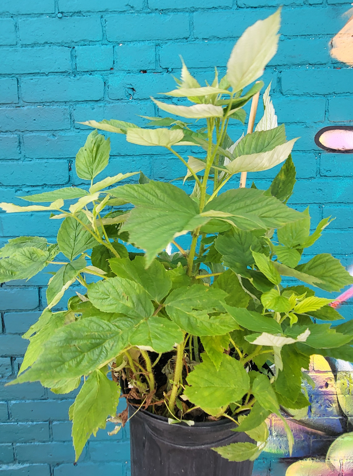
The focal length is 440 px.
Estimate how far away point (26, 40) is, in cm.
116.3
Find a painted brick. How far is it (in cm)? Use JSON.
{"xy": [147, 26], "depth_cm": 115.9}
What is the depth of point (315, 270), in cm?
59.4
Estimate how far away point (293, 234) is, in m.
0.60
